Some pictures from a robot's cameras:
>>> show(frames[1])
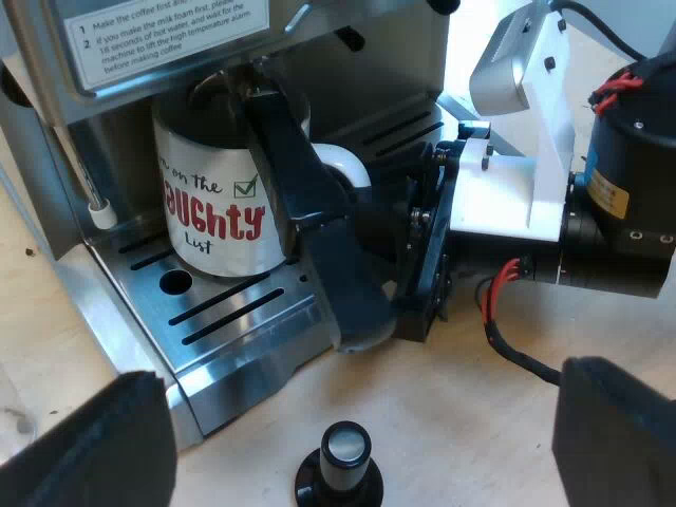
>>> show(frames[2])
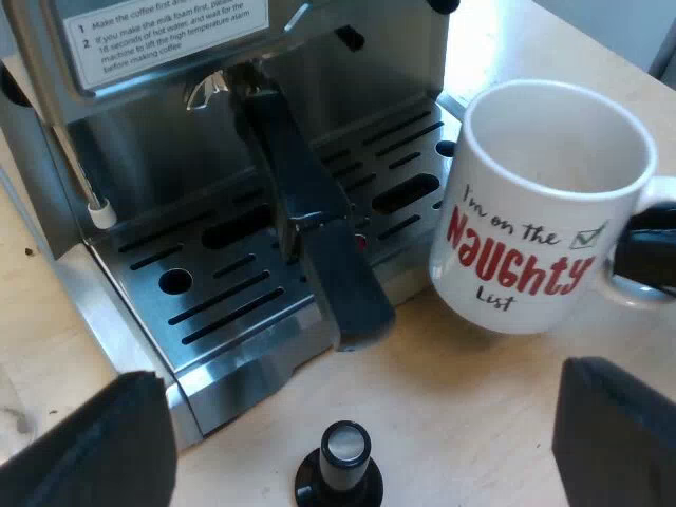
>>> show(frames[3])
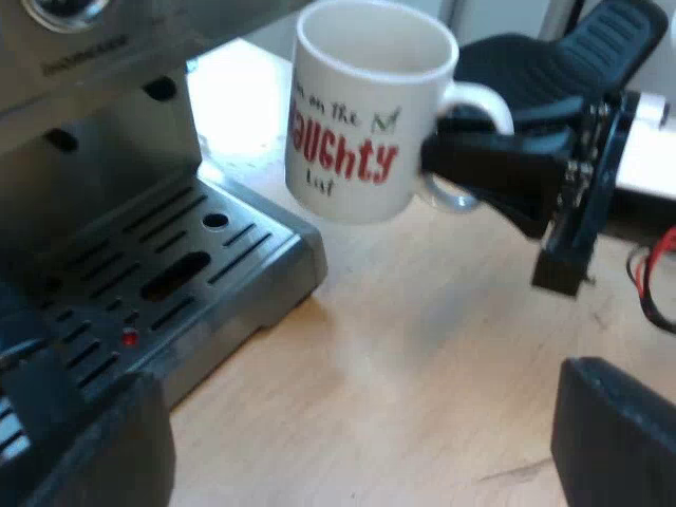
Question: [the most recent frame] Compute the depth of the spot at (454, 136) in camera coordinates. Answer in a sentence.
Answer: The distance from the camera to the spot at (454, 136) is 12.6 in.

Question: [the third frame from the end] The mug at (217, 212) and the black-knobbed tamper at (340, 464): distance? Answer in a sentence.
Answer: A string stretched from the mug at (217, 212) to the black-knobbed tamper at (340, 464) would measure 5.5 in.

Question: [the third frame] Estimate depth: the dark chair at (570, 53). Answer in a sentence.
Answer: The dark chair at (570, 53) is at a depth of 46.8 in.

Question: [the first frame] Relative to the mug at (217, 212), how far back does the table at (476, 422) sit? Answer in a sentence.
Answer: The range offset of the table at (476, 422) beyond the mug at (217, 212) is 2.7 in.

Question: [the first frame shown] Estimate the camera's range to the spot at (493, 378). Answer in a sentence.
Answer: The distance from the camera to the spot at (493, 378) is 16.4 in.

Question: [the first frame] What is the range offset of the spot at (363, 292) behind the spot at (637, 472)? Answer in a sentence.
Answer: The difference in camera distance, the spot at (363, 292) minus the spot at (637, 472), is 4.8 in.

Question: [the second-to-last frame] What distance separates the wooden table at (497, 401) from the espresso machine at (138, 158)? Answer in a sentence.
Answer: The direct distance between the wooden table at (497, 401) and the espresso machine at (138, 158) works out to 10.3 in.

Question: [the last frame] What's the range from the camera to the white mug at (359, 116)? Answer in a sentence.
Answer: The white mug at (359, 116) has a depth from the camera of 11.8 in.

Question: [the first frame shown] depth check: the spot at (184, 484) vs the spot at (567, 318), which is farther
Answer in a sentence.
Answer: Comparing how far the spot at (184, 484) and the spot at (567, 318) are from the camera, the farther is the spot at (567, 318).

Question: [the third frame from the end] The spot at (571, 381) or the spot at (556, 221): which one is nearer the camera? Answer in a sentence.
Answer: Between the spot at (556, 221) and the spot at (571, 381), the nearer to the camera turns out to be the spot at (571, 381).

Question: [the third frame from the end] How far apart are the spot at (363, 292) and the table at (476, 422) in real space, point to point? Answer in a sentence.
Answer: In the real scene, the spot at (363, 292) and the table at (476, 422) are separated by 8.5 in, point to point.

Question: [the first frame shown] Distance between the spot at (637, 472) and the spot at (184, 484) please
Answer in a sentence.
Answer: The distance separating the spot at (637, 472) and the spot at (184, 484) is roughly 12.3 in.

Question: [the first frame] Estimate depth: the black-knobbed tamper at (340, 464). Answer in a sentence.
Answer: The camera sees the black-knobbed tamper at (340, 464) at a depth of 12.0 in.

